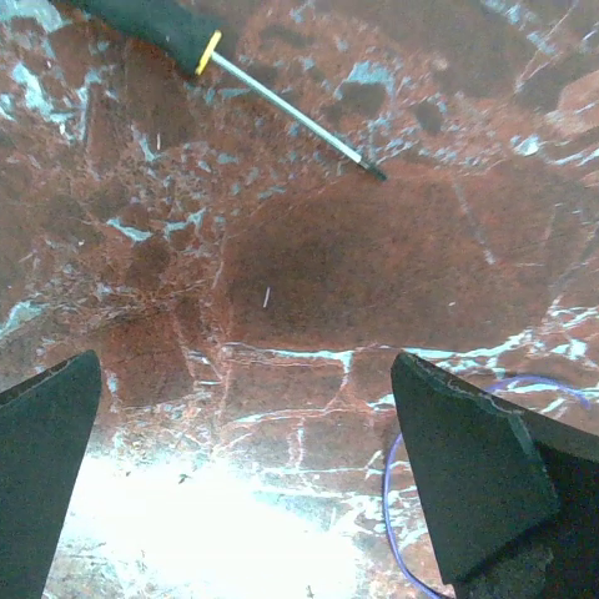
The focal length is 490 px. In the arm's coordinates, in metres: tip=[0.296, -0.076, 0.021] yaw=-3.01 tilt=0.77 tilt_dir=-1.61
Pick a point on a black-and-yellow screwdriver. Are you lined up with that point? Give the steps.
Black-and-yellow screwdriver: at (189, 36)
Spot straight below the gripper: (217, 341)
Gap right in the picture ≈ -0.009 m
Gap up in the picture ≈ 0.098 m
Picture right, in the arm's axes = (cos(yaw), sin(yaw)) = (cos(-3.01), sin(-3.01)) = (-0.991, -0.131)
Picture up, in the arm's axes = (-sin(yaw), cos(yaw)) = (0.131, -0.991)
Move = gap right * picture right + gap up * picture up = -0.009 * (-0.991, -0.131) + 0.098 * (0.131, -0.991) = (0.022, -0.096) m
Goal = tip + move = (0.296, -0.076) + (0.022, -0.096) = (0.318, -0.172) m
Distance to move = sqrt(0.022^2 + (-0.096)^2) = 0.098 m
Lined up (within 0.02 m)? 0.098 >= 0.02, so no
